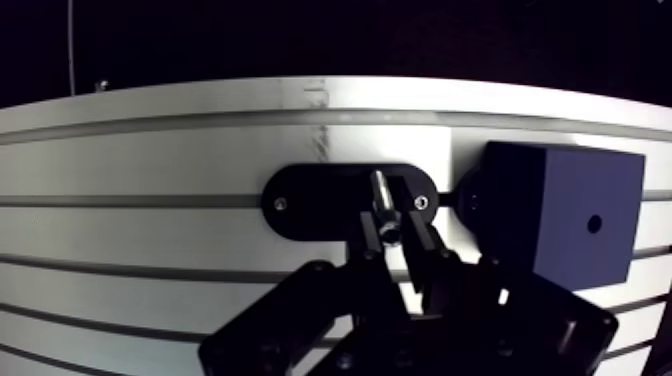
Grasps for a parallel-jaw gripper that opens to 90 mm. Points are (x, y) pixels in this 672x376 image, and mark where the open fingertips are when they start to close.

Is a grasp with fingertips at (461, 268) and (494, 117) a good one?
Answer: No

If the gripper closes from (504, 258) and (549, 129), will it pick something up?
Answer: Yes

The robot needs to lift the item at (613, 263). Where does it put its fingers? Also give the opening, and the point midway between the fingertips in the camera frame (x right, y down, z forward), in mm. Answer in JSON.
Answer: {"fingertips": [[538, 281], [558, 129]], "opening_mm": 90, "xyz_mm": [130, 10, 190]}

